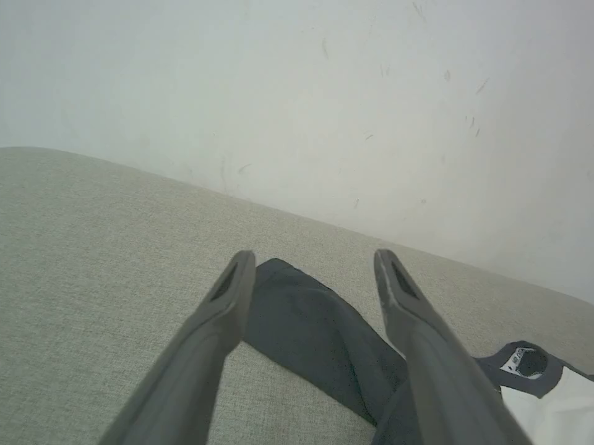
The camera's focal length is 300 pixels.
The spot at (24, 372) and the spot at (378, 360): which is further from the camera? the spot at (378, 360)
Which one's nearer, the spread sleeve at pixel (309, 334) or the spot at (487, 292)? the spread sleeve at pixel (309, 334)
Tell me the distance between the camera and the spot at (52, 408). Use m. 0.177 meters
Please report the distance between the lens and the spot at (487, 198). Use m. 0.573 meters
